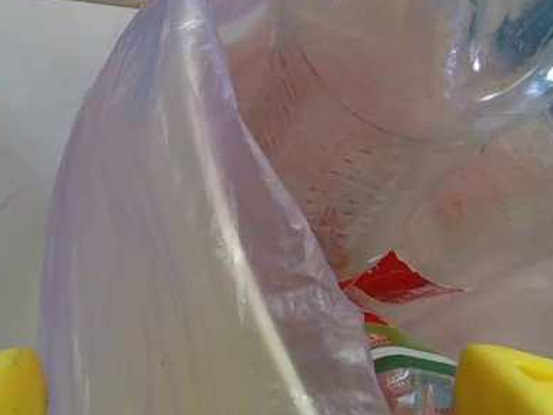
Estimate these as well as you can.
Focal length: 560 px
the pink bag at (155, 255) fingertip range: 1 in
